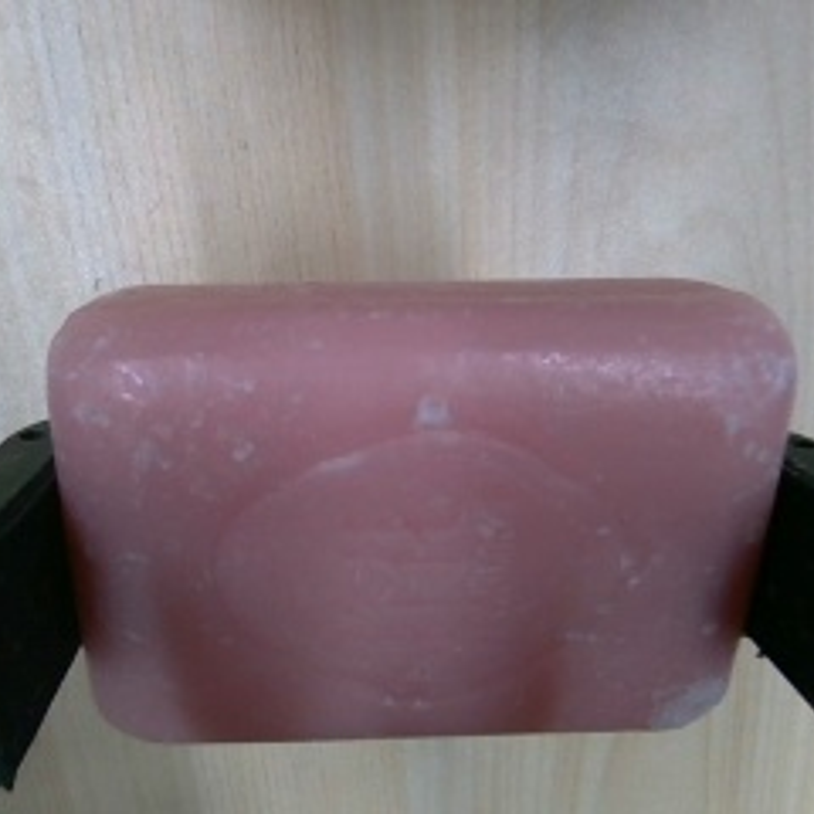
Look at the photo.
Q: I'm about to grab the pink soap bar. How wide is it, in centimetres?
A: 5.1
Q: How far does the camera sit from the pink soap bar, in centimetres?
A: 7.4
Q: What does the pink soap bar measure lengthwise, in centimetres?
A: 7.4
